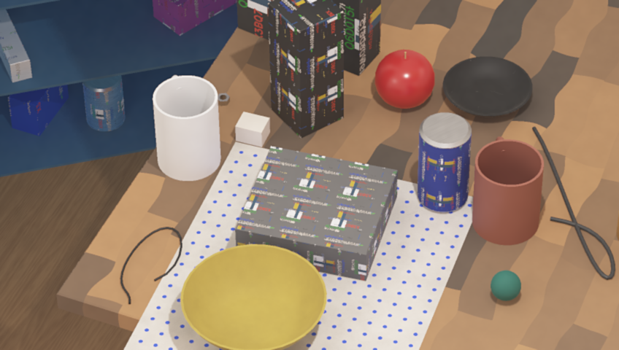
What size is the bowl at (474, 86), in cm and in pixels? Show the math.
Actual span ≈ 11.9 cm
Opposite edges: (443, 86), (531, 86)
Apparent span = 531 − 443 = 88 px
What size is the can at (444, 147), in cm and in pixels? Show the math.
Actual span ≈ 13.2 cm
Opposite edges: (442, 211), (446, 112)
Apparent span = √((446 − 442)² + (211 − 112)²) = 99 px
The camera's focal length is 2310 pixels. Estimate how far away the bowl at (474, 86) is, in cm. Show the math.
Distance from the camera = focal length × actual span ÷ apparent span = 2310 × 11.9 ÷ 88 = 312.4 cm
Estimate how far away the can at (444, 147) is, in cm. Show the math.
Distance from the camera = focal length × actual span ÷ apparent span = 2310 × 13.2 ÷ 99 = 308.0 cm
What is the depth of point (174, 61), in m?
4.28
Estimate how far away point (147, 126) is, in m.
4.45
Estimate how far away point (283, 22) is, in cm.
298.6
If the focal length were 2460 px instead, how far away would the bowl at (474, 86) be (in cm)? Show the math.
Distance from the camera = focal length × actual span ÷ apparent span = 2460 × 11.9 ÷ 88 = 332.7 cm
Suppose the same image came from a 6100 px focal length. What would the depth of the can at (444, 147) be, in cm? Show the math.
Distance from the camera = focal length × actual span ÷ apparent span = 6100 × 13.2 ÷ 99 = 813.3 cm
